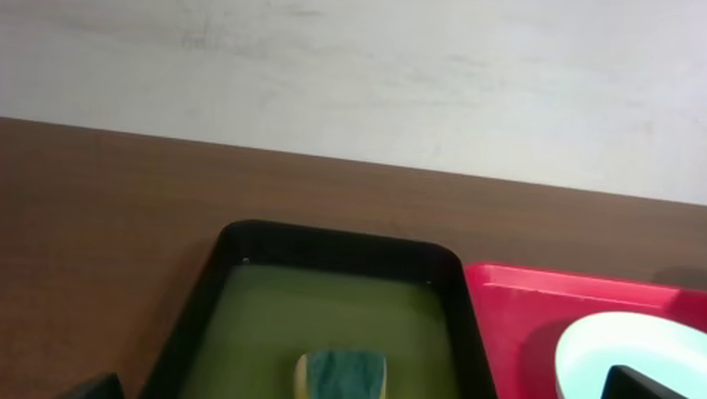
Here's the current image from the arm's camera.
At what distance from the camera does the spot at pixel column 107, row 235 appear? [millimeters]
414mm.
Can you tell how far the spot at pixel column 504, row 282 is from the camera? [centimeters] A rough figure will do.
42cm.
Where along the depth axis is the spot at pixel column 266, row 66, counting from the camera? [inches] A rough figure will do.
23in.
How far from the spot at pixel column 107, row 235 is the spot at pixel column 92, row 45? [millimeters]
271mm.
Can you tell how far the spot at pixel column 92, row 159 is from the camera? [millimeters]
534mm.
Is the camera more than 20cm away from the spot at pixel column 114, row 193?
Yes.
